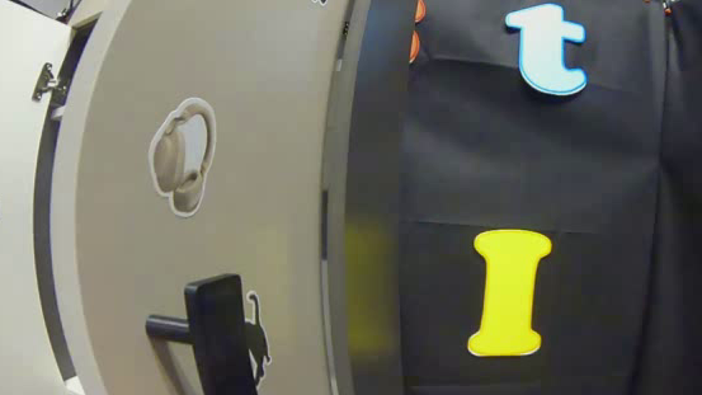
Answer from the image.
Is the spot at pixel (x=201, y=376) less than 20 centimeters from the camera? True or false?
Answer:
True.
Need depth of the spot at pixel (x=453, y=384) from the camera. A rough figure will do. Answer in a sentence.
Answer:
In this image, the depth of the spot at pixel (x=453, y=384) is roughly 79 centimeters.
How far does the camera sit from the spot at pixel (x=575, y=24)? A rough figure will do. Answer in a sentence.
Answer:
The spot at pixel (x=575, y=24) sits 80 centimeters from the camera.
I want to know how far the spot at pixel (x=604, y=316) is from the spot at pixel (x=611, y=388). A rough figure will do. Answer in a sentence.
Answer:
The spot at pixel (x=611, y=388) lies at a distance from the spot at pixel (x=604, y=316) of about 22 centimeters.
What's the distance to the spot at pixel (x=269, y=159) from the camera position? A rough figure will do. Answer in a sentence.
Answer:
Looking through the camera, the spot at pixel (x=269, y=159) is about 26 centimeters away.
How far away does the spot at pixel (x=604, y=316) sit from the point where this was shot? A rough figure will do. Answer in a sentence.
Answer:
The spot at pixel (x=604, y=316) has a depth from the camera of 73 centimeters.
